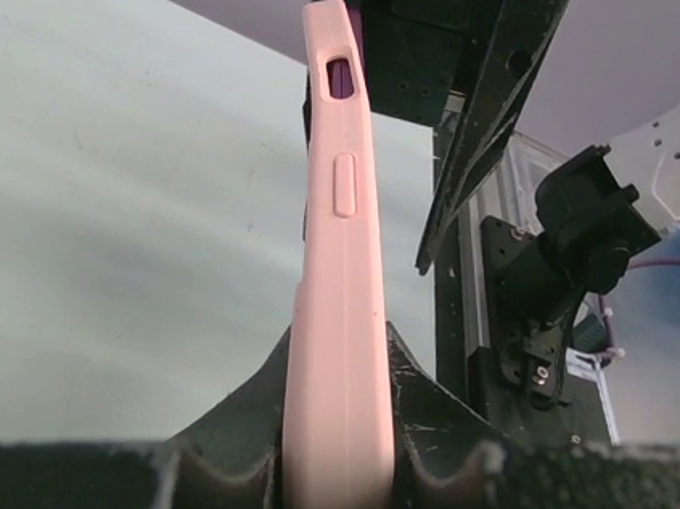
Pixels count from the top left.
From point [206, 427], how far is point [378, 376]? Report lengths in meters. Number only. 0.025
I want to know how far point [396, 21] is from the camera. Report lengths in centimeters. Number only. 23.9
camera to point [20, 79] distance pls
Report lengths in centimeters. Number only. 47.7
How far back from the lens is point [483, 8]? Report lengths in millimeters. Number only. 225
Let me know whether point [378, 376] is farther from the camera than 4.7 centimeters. Yes
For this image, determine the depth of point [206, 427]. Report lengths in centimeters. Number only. 8.5
